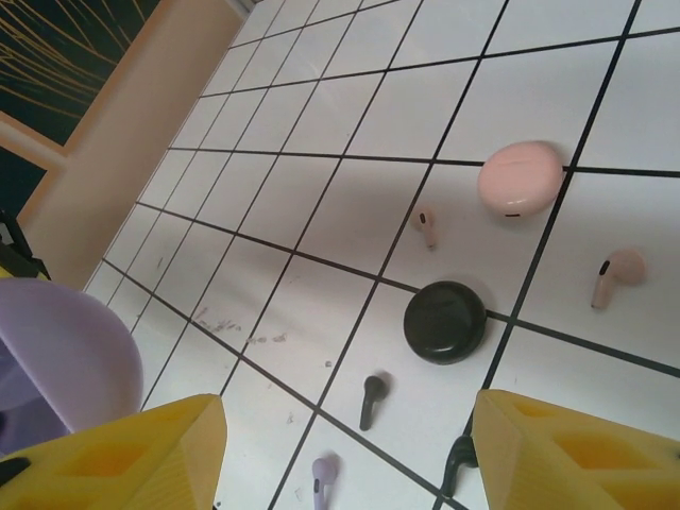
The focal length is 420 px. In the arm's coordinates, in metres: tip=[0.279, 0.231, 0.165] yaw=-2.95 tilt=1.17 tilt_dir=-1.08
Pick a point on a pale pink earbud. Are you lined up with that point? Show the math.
Pale pink earbud: at (624, 266)
Where the gripper would land, going straight down: (534, 482)
Gap right in the picture ≈ 0.069 m
Gap up in the picture ≈ 0.088 m
Picture right, in the arm's axes = (cos(yaw), sin(yaw)) = (cos(-2.95), sin(-2.95)) = (-0.982, -0.190)
Picture up, in the arm's axes = (-sin(yaw), cos(yaw)) = (0.190, -0.982)
Move = gap right · picture right + gap up · picture up = 0.069 · (-0.982, -0.190) + 0.088 · (0.190, -0.982) = (-0.051, -0.100) m
New position = tip + move = (0.279, 0.231) + (-0.051, -0.100) = (0.228, 0.131) m
Length of the move = √((-0.051)² + (-0.100)²) = 0.112 m
Lined up (within 0.02 m)? 0.112 ≥ 0.02, so no
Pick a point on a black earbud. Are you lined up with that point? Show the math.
Black earbud: at (374, 385)
Where the gripper would land, going straight down: (534, 482)
Gap right in the picture ≈ -0.078 m
Gap up in the picture ≈ 0.060 m
Picture right, in the arm's axes = (cos(yaw), sin(yaw)) = (cos(-2.95), sin(-2.95)) = (-0.982, -0.190)
Picture up, in the arm's axes = (-sin(yaw), cos(yaw)) = (0.190, -0.982)
Move = gap right · picture right + gap up · picture up = -0.078 · (-0.982, -0.190) + 0.060 · (0.190, -0.982) = (0.088, -0.044) m
New position = tip + move = (0.279, 0.231) + (0.088, -0.044) = (0.367, 0.187) m
Length of the move = √(0.088² + (-0.044)²) = 0.098 m
Lined up (within 0.02 m)? 0.098 ≥ 0.02, so no
